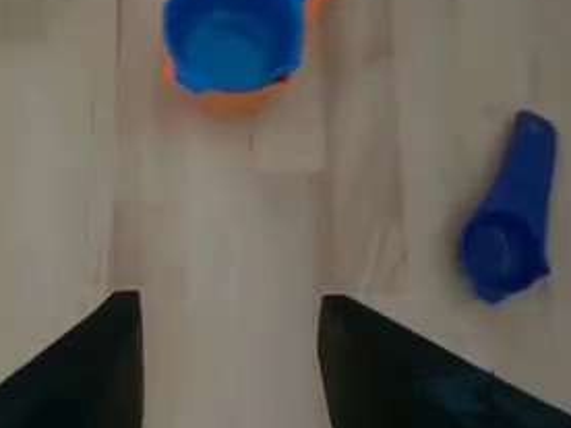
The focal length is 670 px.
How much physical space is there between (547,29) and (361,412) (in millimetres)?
456

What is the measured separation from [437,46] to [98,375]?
43.6cm

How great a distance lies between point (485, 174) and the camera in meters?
0.46

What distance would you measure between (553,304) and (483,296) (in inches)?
2.27

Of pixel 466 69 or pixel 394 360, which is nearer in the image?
pixel 394 360

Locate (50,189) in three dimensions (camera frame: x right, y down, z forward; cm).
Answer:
(-14.7, -1.6, 40.3)

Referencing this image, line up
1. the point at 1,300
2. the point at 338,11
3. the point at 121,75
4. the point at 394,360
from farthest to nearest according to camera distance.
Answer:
the point at 338,11, the point at 121,75, the point at 1,300, the point at 394,360

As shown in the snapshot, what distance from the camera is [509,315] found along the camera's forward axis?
0.45m

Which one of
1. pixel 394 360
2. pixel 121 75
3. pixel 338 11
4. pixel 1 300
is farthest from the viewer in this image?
pixel 338 11

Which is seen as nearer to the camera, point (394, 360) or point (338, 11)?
point (394, 360)

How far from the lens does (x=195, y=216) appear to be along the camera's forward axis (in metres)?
0.42

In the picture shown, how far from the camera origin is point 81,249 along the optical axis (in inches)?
15.79

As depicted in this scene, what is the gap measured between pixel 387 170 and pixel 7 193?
0.24m

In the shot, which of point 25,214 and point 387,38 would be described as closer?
point 25,214

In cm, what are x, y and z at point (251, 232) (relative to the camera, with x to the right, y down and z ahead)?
(-2.3, 1.2, 42.4)

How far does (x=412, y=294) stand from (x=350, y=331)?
0.35 m

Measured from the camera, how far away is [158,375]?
0.40 meters

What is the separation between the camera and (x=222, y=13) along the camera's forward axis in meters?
0.42

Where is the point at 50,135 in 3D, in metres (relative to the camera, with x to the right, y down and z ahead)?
(-0.149, -0.050, 0.408)

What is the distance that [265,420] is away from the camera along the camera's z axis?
408mm

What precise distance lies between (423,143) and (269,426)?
0.678 ft

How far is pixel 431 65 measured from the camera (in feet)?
1.53

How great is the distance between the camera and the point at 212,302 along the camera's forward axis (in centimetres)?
41.2
